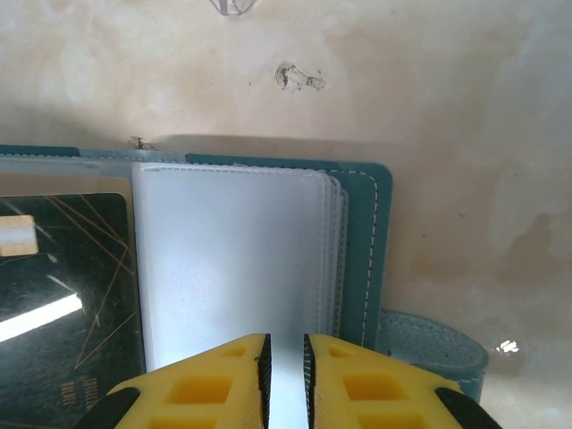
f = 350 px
**Question:** The black VIP credit card on the left side of the tool?
**Answer:** Yes.

**Question:** How far does the hand need to go straight ahead to be even with the black VIP credit card?
**Answer:** 0.3 inches.

**Question:** by how far is the black VIP credit card above or below the gripper axis in the wrist cam image
**Answer:** 0.1 inches up.

